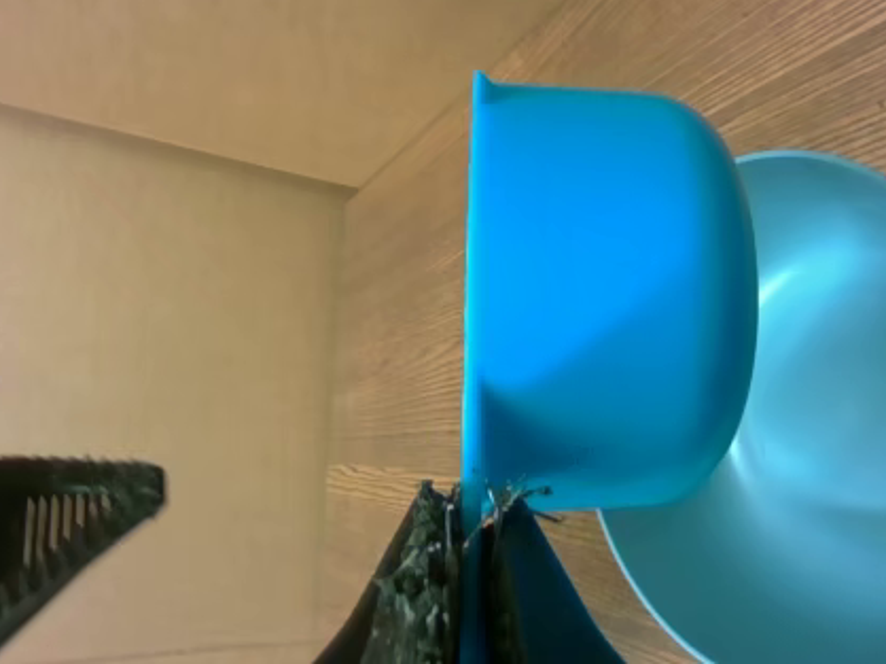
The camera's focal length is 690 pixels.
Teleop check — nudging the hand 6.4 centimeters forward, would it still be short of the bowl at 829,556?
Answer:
yes
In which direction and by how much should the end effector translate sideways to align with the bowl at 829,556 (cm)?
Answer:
12.7 to the right
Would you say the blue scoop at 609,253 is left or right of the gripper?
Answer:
right
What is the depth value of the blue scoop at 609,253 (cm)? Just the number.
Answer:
9.8
